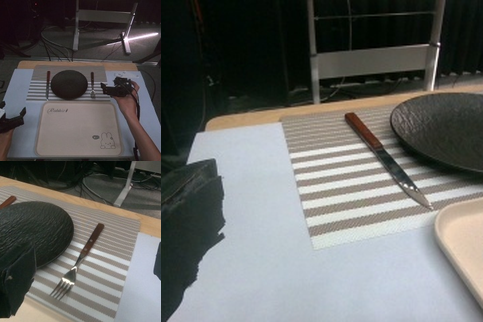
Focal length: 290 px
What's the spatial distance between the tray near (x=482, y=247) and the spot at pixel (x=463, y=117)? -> 0.224 metres
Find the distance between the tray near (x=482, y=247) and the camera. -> 0.220 metres
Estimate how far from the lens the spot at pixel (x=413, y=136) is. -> 0.348 metres
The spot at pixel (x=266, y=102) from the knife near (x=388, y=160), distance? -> 1.643 metres
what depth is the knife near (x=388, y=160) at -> 0.324 metres
